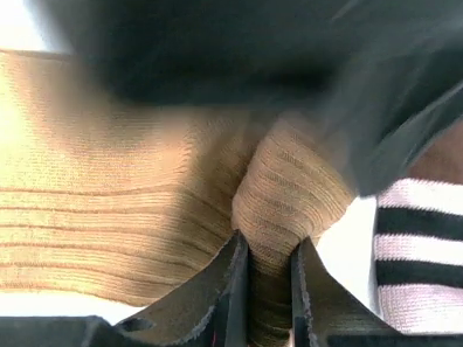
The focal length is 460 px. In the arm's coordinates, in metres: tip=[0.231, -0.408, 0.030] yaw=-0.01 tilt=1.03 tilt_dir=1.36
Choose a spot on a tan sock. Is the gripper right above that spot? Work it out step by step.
Tan sock: pixel (56, 188)
Going straight down, the gripper lands at: (274, 243)
Offset right in the picture ≈ -0.068 m
Offset up in the picture ≈ 0.016 m
Picture right, in the arm's axes = (cos(yaw), sin(yaw)) = (cos(-0.01), sin(-0.01)) = (1.000, -0.010)
Picture up, in the arm's axes = (-sin(yaw), cos(yaw)) = (0.010, 1.000)
Move = offset right · picture right + offset up · picture up = -0.068 · (1.000, -0.010) + 0.016 · (0.010, 1.000) = (-0.068, 0.017) m
Target = tip + move = (0.231, -0.408) + (-0.068, 0.017) = (0.163, -0.391) m
Distance to move = √((-0.068)² + 0.017²) = 0.070 m
Lined up (within 0.02 m)? 0.070 ≥ 0.02, so no
